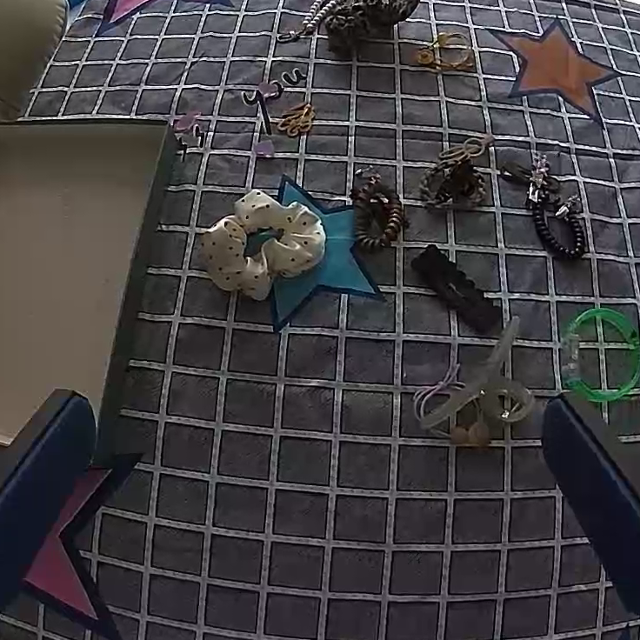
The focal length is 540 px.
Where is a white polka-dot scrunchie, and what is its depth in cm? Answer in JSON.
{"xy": [298, 244], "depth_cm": 41.4}
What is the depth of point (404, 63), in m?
0.52
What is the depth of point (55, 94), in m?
0.52
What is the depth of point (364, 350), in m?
0.40
